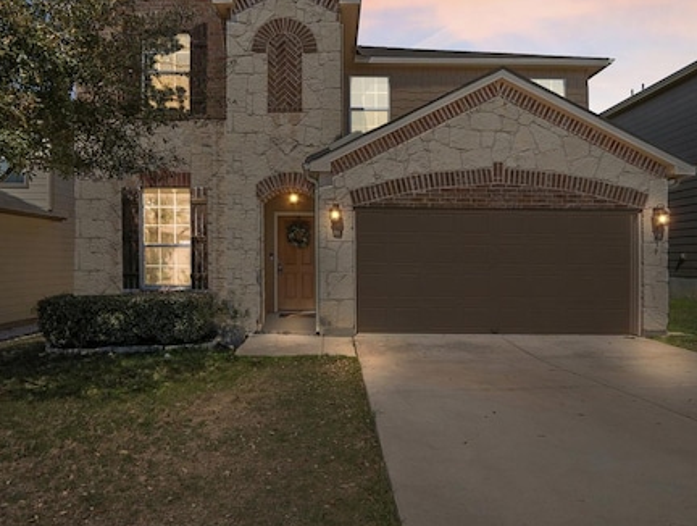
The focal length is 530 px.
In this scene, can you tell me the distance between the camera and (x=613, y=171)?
10.7 m

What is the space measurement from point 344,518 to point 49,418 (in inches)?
154

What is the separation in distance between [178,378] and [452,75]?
37.6 ft

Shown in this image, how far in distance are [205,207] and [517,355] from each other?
6940 mm

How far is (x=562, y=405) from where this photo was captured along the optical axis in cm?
587

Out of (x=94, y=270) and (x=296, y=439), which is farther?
(x=94, y=270)

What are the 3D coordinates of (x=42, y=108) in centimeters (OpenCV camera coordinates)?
(-330, -166, 570)

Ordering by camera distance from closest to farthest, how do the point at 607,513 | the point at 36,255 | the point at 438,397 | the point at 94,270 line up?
the point at 607,513
the point at 438,397
the point at 94,270
the point at 36,255

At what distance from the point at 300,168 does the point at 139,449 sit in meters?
7.64

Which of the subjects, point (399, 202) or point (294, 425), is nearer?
point (294, 425)

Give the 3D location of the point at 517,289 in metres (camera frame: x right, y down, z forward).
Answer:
(3.36, 0.54, 10.67)

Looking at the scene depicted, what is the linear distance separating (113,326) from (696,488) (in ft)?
29.5

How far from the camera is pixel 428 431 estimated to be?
16.4 feet

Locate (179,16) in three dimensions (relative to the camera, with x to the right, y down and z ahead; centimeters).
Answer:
(-258, -375, 818)

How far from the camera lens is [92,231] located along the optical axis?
11190 mm

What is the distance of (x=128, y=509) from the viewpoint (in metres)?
3.55

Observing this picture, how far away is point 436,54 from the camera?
49.4ft

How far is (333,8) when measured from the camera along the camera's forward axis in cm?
1147

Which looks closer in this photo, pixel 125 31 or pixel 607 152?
pixel 125 31

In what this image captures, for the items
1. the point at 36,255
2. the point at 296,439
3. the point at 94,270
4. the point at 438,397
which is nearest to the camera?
the point at 296,439

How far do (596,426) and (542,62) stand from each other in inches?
501

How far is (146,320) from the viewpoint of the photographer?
972cm

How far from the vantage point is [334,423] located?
5.26m
